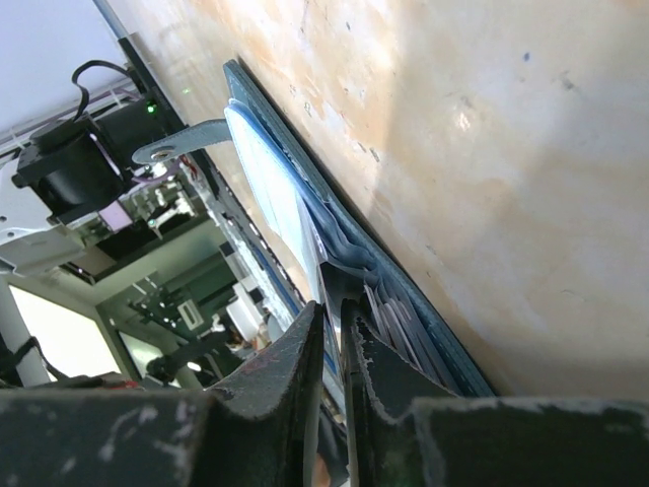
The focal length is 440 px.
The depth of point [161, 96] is 18.1 inches.
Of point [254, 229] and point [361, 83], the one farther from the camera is point [254, 229].
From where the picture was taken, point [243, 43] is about 4.9 inches away.
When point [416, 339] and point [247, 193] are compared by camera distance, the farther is point [247, 193].
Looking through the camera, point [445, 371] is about 4.1 inches away.
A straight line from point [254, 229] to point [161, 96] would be 7.3 inches long.
